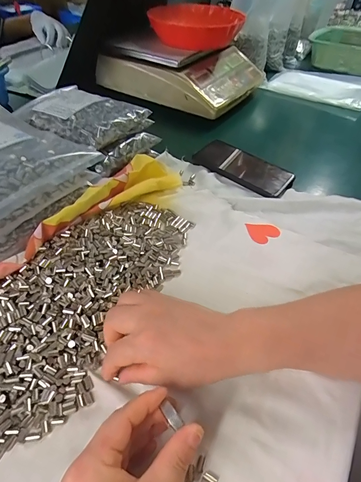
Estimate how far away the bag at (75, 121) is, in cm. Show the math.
Edges: (14, 112), (152, 123)
True size ~ 21.4 cm
Size in pixels = sqrt((152 - 14)**2 + (123 - 112)**2) = 138 px
Focal length ~ 310 px
Depth = focal length * true size / size in pixels = 310 * 21.4 / 138 = 48.1 cm
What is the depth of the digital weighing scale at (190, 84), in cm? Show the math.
Edges: (97, 84), (264, 75)
True size ~ 40.4 cm
Size in pixels = sqrt((264 - 97)**2 + (84 - 75)**2) = 167 px
Depth = focal length * true size / size in pixels = 310 * 40.4 / 167 = 75.0 cm
